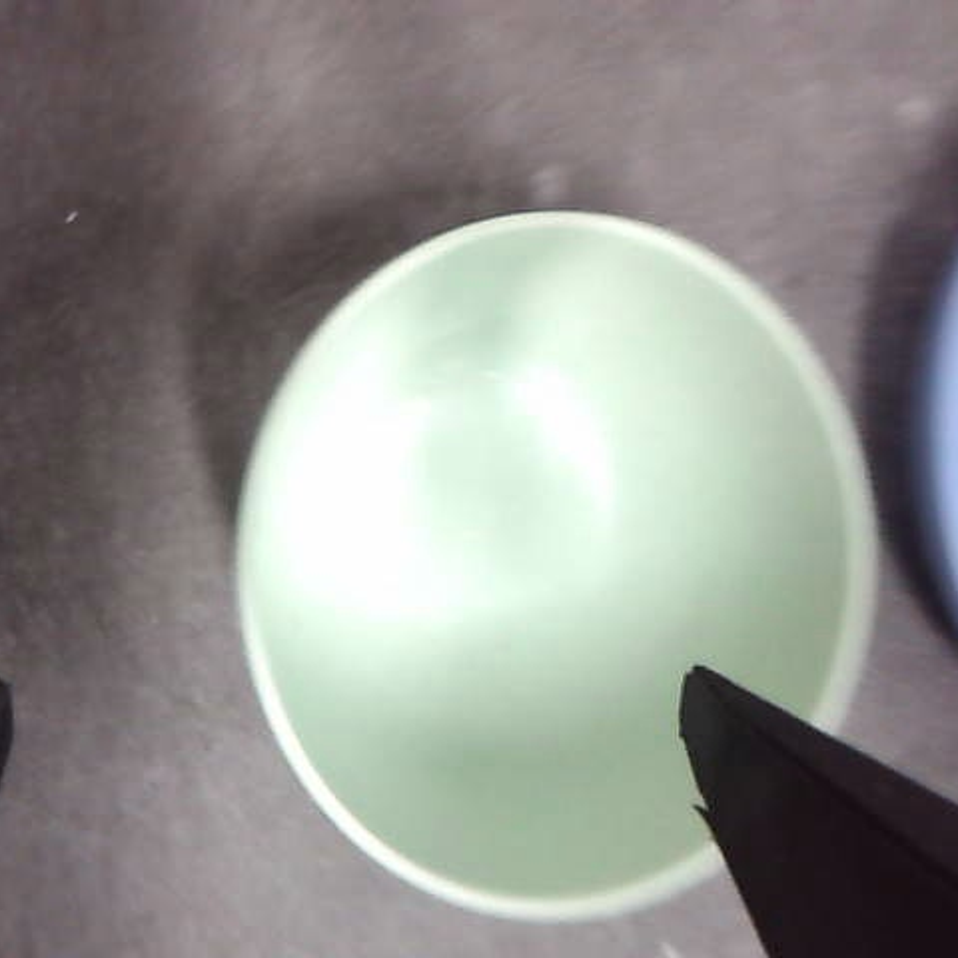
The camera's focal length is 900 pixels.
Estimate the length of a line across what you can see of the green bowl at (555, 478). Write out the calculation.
Actual span ≈ 13.9 cm
Opposite edges: (330, 817), (768, 300)
Span in the image = √((768 - 330)² + (817 - 300)²) = 678 px
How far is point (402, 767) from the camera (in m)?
0.197
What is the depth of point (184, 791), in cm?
21.5
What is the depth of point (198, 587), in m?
0.215
